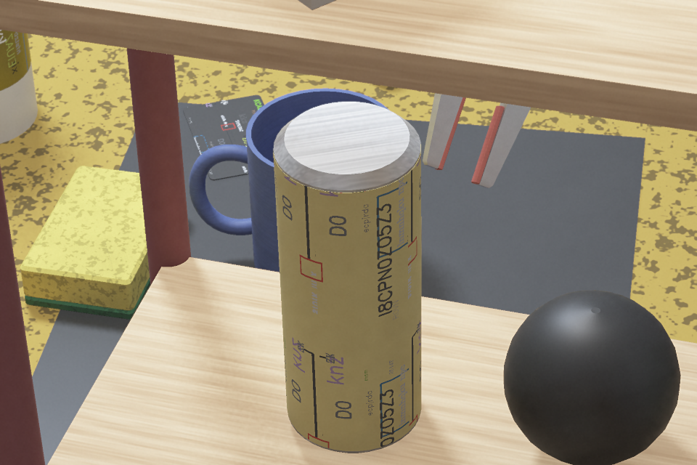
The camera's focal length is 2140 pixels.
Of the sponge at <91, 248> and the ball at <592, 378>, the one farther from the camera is the sponge.
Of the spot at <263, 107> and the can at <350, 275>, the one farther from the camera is the spot at <263, 107>.
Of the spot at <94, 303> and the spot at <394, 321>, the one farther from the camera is the spot at <94, 303>.
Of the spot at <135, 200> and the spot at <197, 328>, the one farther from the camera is the spot at <135, 200>.
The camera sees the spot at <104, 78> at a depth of 1.48 meters.
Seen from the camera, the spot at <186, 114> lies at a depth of 1.44 meters.
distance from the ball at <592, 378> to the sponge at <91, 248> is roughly 0.56 meters
